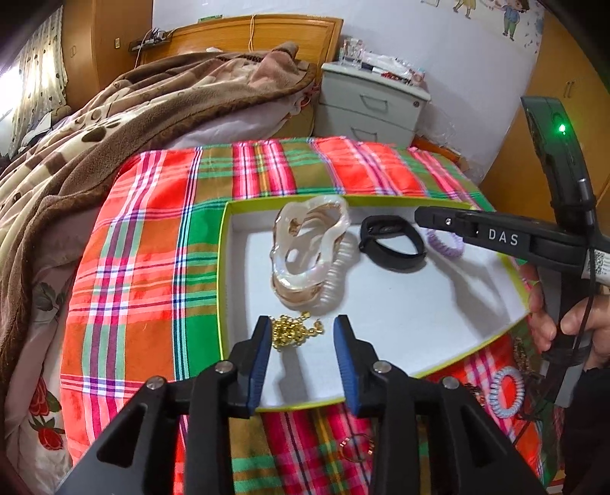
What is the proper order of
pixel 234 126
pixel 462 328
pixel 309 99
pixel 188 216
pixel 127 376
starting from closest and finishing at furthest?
pixel 127 376
pixel 462 328
pixel 188 216
pixel 234 126
pixel 309 99

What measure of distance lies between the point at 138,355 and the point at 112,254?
0.104 metres

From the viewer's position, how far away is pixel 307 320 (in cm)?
15.7

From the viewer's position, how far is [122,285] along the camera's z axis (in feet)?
0.501

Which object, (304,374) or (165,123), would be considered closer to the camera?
(304,374)

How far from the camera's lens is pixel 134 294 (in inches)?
5.91

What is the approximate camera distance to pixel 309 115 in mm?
765

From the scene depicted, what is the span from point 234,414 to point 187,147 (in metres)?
0.438

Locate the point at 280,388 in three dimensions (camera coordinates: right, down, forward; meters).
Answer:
(-0.013, 0.077, 0.128)

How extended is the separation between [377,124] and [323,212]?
77.6 centimetres

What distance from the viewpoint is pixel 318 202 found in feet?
0.590

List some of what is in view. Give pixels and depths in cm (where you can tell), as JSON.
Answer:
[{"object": "plaid cloth", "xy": [152, 247], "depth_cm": 17.9}, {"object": "gold ring", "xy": [356, 449]}, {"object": "lilac spiral hair tie", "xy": [446, 243]}, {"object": "black wristband", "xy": [393, 243]}, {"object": "blue spiral hair tie", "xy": [504, 392]}]

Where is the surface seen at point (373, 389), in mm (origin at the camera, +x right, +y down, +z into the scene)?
(25, 44, 70)

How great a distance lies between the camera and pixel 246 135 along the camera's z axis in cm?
46.4

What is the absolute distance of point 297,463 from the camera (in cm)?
10.2

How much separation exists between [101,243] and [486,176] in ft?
5.409

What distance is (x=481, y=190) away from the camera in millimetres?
1081

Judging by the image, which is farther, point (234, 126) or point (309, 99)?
point (309, 99)
